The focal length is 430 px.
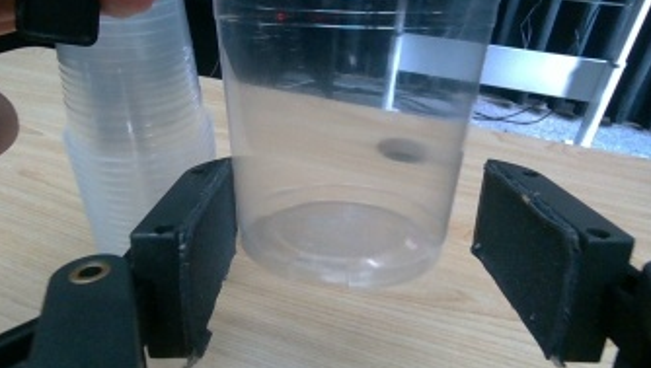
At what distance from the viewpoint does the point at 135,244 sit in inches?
2.67

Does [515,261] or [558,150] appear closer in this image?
[515,261]

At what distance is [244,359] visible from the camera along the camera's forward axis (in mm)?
210

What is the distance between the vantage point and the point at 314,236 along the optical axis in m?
0.087

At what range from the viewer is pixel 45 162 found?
1.121ft

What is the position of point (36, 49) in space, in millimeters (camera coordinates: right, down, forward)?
(-407, -189, 575)

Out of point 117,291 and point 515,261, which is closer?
point 117,291

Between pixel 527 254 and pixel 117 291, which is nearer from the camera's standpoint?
pixel 117 291

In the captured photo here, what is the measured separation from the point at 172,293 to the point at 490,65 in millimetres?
1702

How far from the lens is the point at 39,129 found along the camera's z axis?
0.386 m

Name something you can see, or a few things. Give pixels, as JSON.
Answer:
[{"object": "clear cup", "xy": [345, 104]}]

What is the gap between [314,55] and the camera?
7.1 cm

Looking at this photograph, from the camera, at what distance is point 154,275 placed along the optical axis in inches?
2.70

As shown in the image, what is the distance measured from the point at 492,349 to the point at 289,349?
10.6 centimetres

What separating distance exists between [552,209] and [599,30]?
6.835 feet

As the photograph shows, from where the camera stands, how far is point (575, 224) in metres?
0.073

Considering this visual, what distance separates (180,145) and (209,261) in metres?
0.127

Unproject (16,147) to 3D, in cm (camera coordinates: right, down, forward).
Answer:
(-26.8, -3.2, 35.7)
